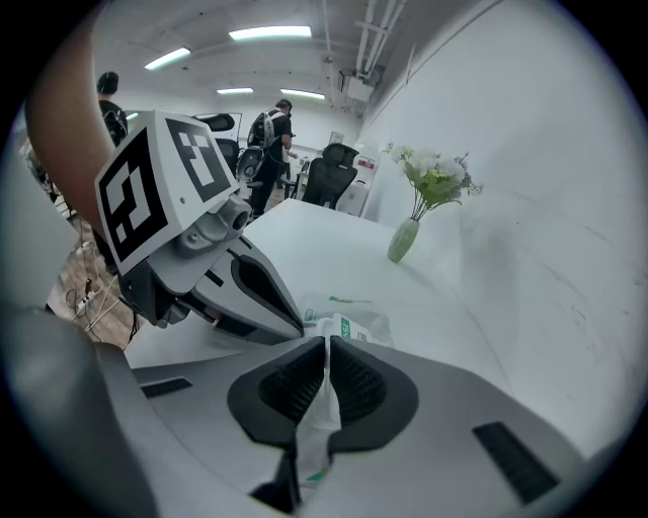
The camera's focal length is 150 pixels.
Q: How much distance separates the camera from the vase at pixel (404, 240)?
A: 38.4 cm.
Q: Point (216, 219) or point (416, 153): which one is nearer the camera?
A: Point (216, 219).
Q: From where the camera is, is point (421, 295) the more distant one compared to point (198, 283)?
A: Yes.
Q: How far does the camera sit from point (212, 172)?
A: 8.0 cm.
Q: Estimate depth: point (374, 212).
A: 138.9 cm.
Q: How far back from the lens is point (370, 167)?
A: 154.2 cm.
